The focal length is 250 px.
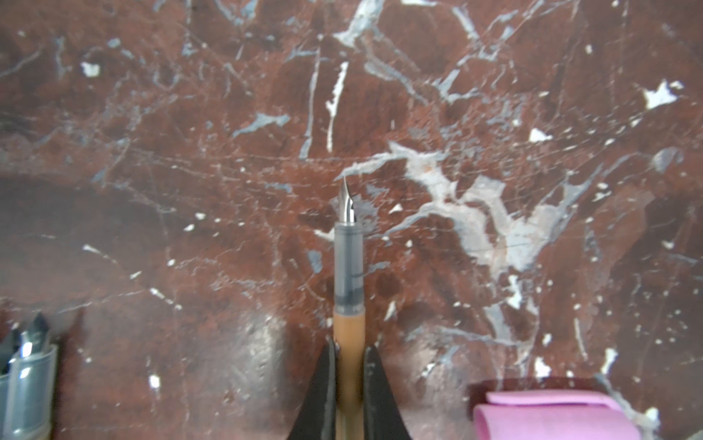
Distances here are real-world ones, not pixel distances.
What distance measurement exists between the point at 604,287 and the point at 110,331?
0.198 m

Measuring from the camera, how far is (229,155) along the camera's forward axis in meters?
0.095

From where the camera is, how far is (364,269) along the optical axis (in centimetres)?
9.7

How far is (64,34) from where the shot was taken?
3.61 inches

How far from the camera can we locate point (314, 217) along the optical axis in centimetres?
9.6

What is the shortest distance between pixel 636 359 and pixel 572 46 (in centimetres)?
12.1

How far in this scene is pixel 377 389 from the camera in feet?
0.231

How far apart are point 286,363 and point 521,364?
9.6 cm

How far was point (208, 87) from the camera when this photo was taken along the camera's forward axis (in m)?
0.093

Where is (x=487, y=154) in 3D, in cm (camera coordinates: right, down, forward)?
(5.3, -2.3, 9.6)

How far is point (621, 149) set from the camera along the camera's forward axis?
97 mm

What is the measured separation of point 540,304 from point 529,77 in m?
0.084

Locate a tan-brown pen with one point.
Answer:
(348,267)

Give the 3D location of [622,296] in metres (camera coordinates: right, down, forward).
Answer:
(0.110, 0.029, 0.099)

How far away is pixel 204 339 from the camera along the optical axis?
0.098 m
